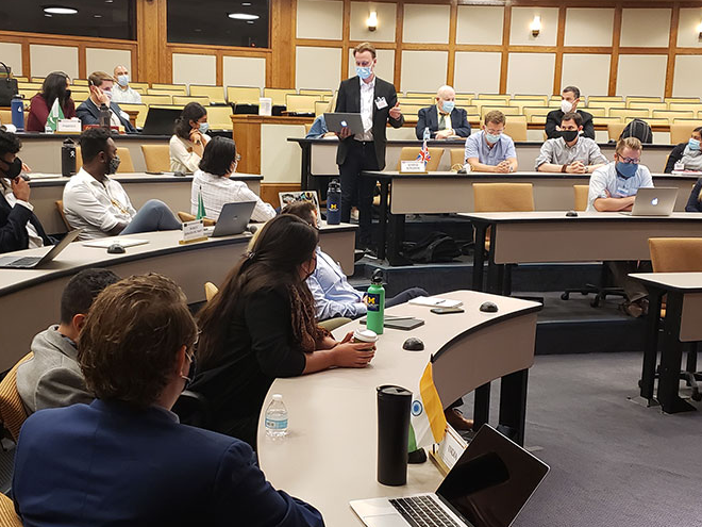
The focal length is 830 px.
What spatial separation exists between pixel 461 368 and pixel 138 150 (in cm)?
510

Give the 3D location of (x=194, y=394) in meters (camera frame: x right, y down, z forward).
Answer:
(-0.44, 0.37, 2.30)

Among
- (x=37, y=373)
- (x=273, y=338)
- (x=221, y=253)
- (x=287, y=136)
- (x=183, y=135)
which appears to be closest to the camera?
(x=37, y=373)

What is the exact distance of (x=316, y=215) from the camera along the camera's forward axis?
458 cm

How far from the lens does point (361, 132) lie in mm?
6893

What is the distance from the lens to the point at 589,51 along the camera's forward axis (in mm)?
14746

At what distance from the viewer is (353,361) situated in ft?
8.14

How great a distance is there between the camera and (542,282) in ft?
21.6

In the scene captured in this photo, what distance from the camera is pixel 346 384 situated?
2.35 metres

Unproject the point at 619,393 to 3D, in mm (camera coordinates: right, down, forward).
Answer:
(1512, 733, 4720)

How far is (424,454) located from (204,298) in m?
2.82

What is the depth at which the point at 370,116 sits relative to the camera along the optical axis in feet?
23.6

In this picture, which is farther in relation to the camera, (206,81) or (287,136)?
(206,81)

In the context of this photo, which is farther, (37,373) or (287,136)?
(287,136)

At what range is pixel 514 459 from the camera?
1.48 meters

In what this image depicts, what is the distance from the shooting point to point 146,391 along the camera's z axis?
1309 mm

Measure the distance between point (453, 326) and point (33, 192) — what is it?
10.3 feet

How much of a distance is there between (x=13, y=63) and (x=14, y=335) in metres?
11.1

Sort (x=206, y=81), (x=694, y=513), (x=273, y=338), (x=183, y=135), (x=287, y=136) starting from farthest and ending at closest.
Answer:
(x=206, y=81), (x=287, y=136), (x=183, y=135), (x=694, y=513), (x=273, y=338)

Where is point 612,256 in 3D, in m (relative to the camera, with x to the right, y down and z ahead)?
(1.79, -0.05, 5.79)

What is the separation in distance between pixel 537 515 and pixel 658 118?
1118cm

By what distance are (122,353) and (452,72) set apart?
552 inches

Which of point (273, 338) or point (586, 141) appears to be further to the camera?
point (586, 141)
